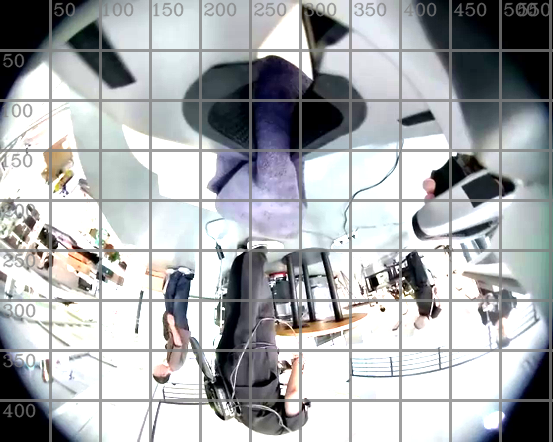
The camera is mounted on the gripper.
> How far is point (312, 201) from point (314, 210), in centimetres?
Roughly 8.4 centimeters
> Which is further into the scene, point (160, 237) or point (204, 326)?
Point (204, 326)
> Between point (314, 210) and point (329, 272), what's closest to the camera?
Point (314, 210)
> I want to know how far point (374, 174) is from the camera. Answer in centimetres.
Roughly 59.3 centimeters
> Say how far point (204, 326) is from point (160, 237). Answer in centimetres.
Roughly 460.4 centimeters
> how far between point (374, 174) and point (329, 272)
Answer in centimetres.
Roughly 101.6 centimeters
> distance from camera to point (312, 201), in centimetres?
Roughly 74.4 centimeters
